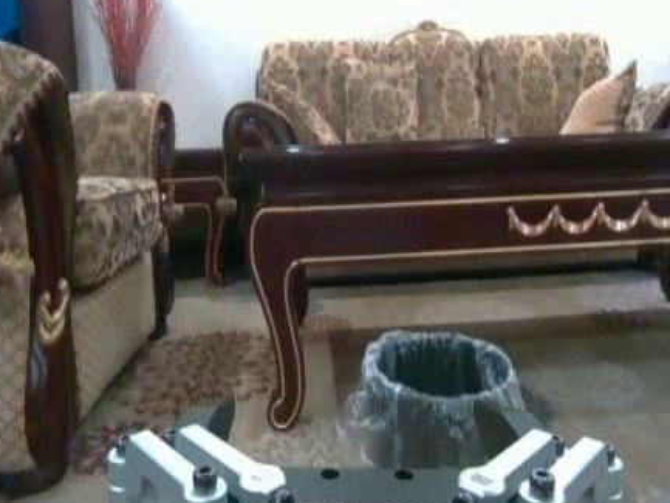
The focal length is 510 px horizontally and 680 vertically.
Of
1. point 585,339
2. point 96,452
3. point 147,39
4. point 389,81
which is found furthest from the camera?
point 147,39

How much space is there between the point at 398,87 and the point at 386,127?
0.195 m

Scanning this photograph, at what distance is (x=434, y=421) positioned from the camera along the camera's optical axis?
25.56 inches

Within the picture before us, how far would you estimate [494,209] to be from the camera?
1154 millimetres

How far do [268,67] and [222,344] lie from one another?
144.2cm

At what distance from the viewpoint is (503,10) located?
304.8cm

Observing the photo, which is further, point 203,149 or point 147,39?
point 147,39

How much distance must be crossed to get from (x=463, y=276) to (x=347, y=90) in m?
0.960

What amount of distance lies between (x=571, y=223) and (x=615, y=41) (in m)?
2.449

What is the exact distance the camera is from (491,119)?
2782 millimetres

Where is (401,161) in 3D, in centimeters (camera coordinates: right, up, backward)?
(14.6, 15.2, -111.2)

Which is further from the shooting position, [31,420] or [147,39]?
[147,39]

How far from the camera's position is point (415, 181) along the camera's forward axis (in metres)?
1.137

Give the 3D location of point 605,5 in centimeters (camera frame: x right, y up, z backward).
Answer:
(166.5, 114.0, -306.8)

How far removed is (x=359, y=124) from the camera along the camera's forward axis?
260.2cm

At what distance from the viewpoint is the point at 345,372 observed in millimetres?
1452

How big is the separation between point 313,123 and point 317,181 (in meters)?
1.245

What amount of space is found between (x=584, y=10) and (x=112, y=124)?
2.801 m

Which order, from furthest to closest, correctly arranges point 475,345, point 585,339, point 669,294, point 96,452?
1. point 669,294
2. point 585,339
3. point 96,452
4. point 475,345

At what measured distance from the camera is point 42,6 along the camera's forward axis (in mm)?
2588

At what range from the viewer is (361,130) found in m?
2.597

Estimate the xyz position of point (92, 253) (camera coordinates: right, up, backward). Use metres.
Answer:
(-0.557, -0.001, -1.133)

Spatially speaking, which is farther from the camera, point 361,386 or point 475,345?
point 475,345
